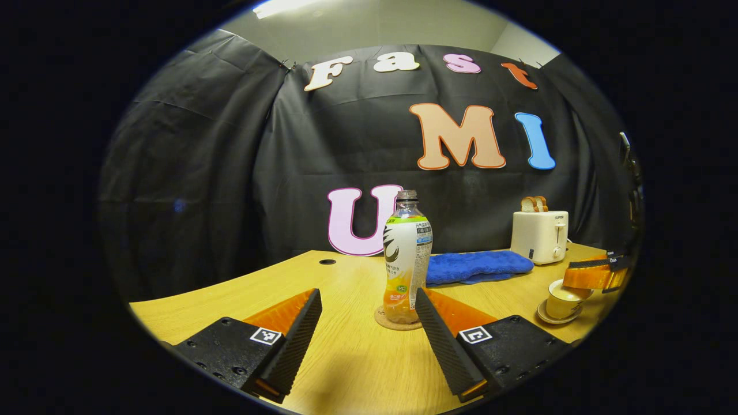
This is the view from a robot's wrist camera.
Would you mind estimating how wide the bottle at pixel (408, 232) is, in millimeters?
around 55 mm
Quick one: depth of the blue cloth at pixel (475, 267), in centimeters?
around 36 cm
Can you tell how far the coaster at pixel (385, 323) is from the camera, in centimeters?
around 22 cm
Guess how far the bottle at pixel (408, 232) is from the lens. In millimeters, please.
around 204 mm
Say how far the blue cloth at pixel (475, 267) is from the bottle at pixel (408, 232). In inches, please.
around 11 in
